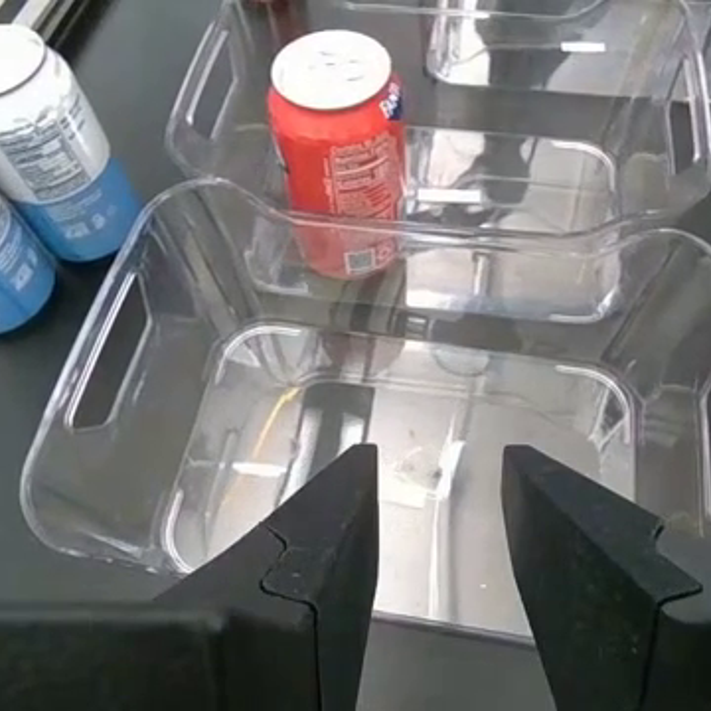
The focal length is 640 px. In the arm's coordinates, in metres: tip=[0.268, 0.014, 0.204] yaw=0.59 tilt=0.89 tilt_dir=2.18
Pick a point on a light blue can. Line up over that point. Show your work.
Light blue can: pixel (16, 109)
Where the gripper would land: (426, 643)
Error right in the image ~ -0.191 m
Error up in the image ~ 0.217 m
Image right, in the arm's axes = (cos(yaw), sin(yaw)) = (cos(0.59), sin(0.59)) = (0.831, 0.556)
Image up, in the arm's axes = (-sin(yaw), cos(yaw)) = (-0.556, 0.831)
Move = error right * image right + error up * image up = -0.191 * (0.831, 0.556) + 0.217 * (-0.556, 0.831) = (-0.279, 0.074) m
New position = tip + move = (0.268, 0.014) + (-0.279, 0.074) = (-0.011, 0.088) m
Length of the move = sqrt((-0.279)**2 + 0.074**2) = 0.289 m
Lined up before moving (within 0.02 m)? 0.289 >= 0.02, so no
